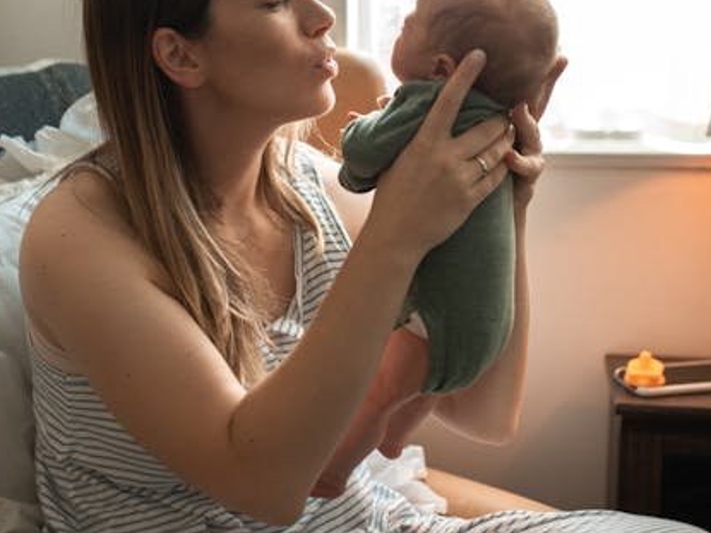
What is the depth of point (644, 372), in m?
2.021
